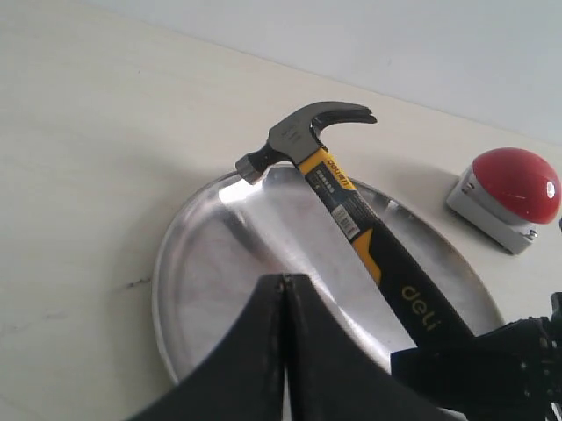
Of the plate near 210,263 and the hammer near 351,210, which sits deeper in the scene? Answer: The plate
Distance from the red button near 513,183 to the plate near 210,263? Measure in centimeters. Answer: Approx. 27.9 centimetres
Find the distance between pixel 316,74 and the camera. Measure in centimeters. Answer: Approx. 56.6 centimetres
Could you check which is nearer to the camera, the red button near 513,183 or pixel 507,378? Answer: Pixel 507,378
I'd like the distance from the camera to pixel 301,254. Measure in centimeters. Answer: Approx. 32.7 centimetres
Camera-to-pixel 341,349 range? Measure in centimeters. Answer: Approx. 7.9 centimetres
